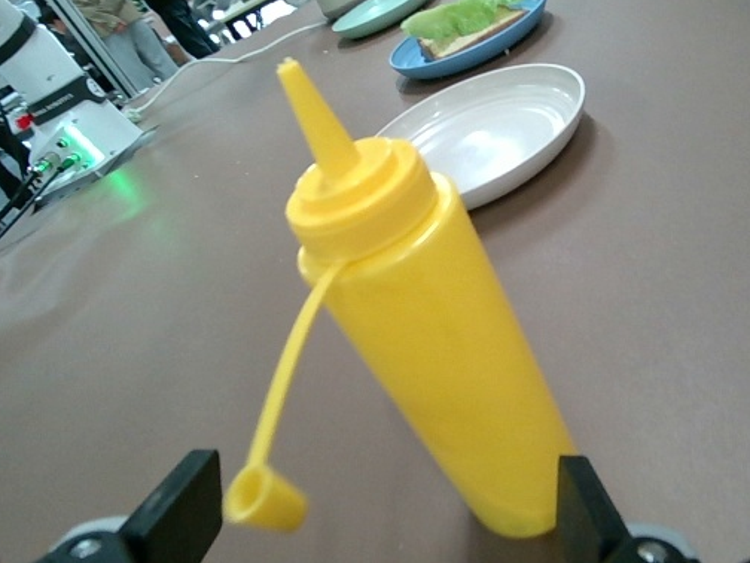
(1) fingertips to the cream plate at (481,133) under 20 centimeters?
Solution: no
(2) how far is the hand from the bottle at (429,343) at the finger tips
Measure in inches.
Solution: approximately 1.6 inches
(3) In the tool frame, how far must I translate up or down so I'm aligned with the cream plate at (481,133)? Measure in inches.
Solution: 4.9 inches up
